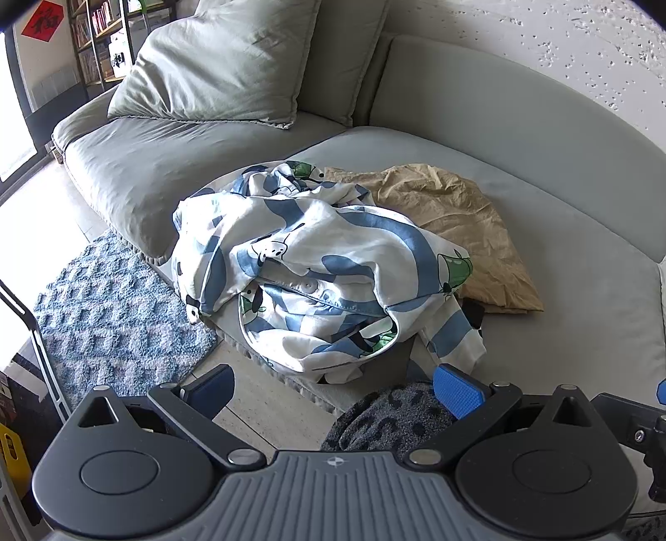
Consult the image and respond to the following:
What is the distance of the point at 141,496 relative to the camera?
4.0 centimetres

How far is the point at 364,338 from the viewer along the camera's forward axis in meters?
0.254

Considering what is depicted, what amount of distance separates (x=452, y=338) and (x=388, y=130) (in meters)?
0.606

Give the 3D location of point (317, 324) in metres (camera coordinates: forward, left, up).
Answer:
(0.269, 0.017, -0.029)

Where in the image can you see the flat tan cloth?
(450, 224)

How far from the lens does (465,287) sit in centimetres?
31.9

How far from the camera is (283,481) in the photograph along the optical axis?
5.2cm

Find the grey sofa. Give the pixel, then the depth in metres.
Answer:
(583, 249), 0.420 metres

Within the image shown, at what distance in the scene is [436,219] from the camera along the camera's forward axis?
40.7 cm

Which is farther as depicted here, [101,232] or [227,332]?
[101,232]

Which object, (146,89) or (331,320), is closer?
(331,320)

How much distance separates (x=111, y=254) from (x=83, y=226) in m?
0.374

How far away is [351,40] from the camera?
57.8 centimetres

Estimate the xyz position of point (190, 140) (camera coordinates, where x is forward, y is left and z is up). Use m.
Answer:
(0.632, 0.362, 0.374)

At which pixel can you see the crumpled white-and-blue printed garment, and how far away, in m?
[316, 271], 0.259 m

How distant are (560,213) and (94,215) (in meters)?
1.753

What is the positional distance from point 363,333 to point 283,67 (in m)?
0.679

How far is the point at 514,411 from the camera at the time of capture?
7.9 cm

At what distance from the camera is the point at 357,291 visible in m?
0.260

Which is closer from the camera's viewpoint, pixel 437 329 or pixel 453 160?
pixel 437 329
